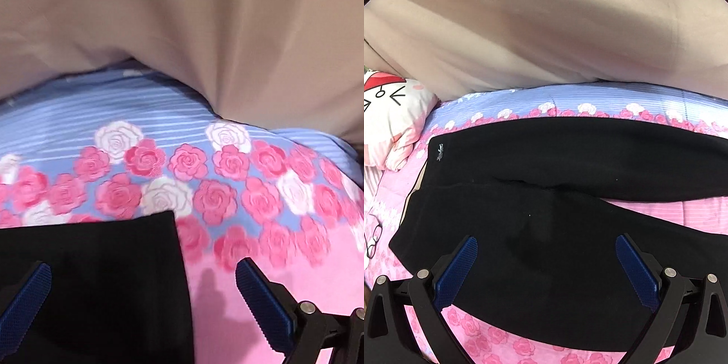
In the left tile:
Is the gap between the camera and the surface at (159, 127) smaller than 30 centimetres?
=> yes
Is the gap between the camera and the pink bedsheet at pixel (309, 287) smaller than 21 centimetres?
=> yes
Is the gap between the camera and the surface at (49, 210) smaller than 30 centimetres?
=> yes
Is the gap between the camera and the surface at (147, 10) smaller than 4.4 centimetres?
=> no
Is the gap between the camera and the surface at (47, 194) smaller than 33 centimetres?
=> yes
